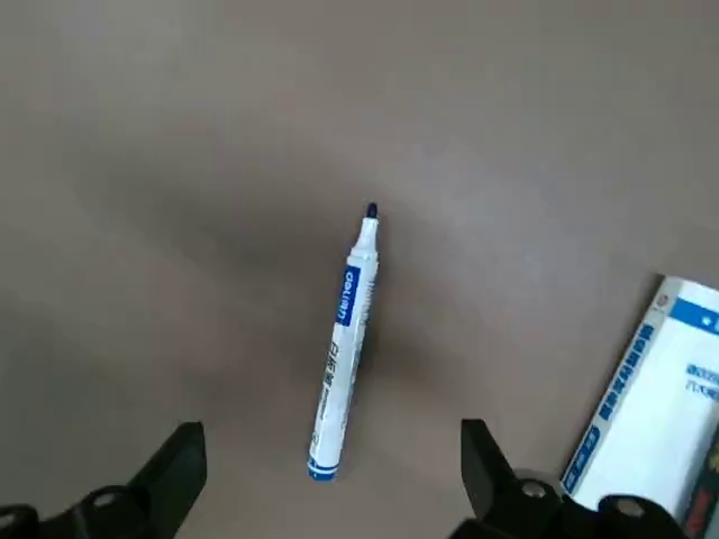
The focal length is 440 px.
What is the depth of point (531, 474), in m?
0.21
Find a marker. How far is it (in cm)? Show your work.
Position in the image: (361, 270)
Edges: (318, 480), (373, 204)
Apparent size = sqrt((373 - 318)**2 + (480 - 204)**2) = 281 px
Physical size ~ 13.7 cm
Depth = focal length * physical size / apparent size = 440 * 13.7 / 281 = 21.5 cm
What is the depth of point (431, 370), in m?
0.21
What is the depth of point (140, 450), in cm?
23.0
